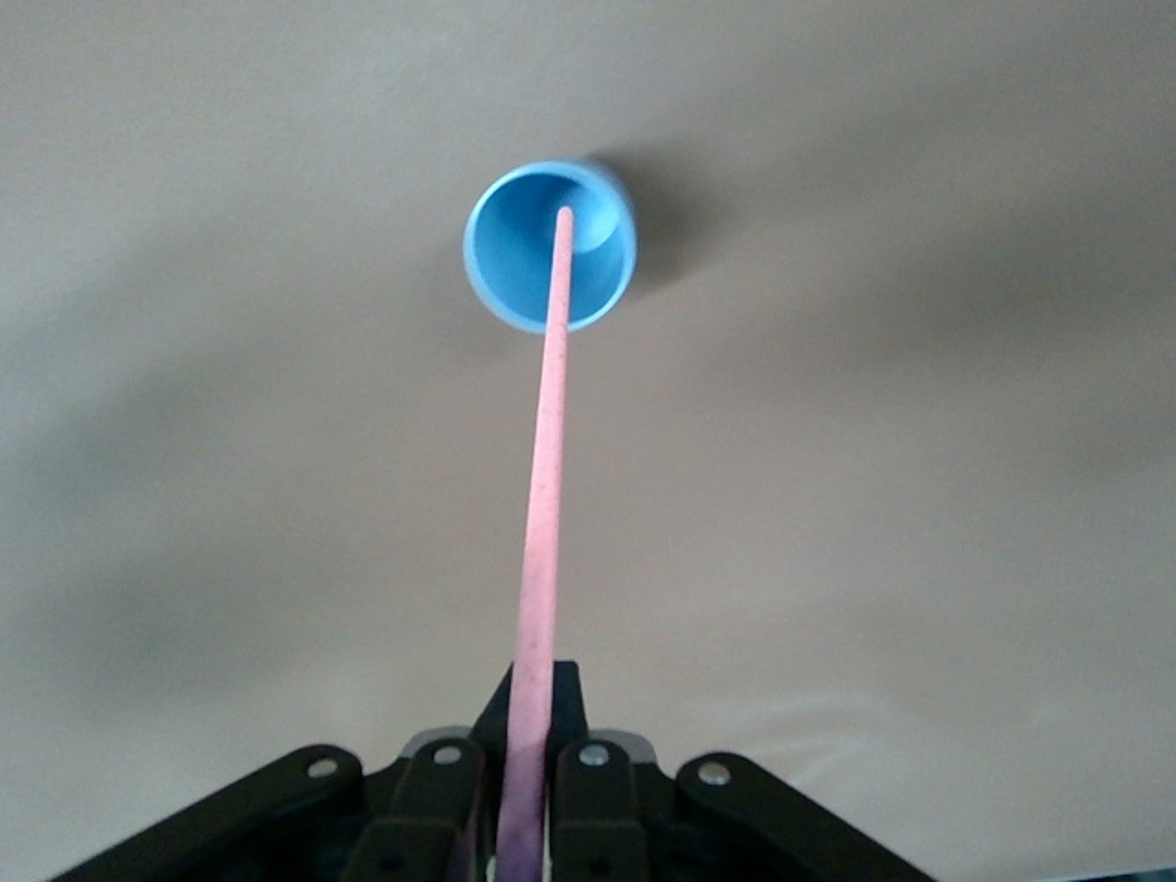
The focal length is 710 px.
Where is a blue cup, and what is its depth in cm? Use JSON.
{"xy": [511, 219], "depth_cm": 37.5}
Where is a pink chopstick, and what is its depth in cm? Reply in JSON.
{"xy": [528, 717], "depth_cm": 12.9}
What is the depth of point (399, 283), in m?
0.456
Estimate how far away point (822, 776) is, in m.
0.631
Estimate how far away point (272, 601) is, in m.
0.600
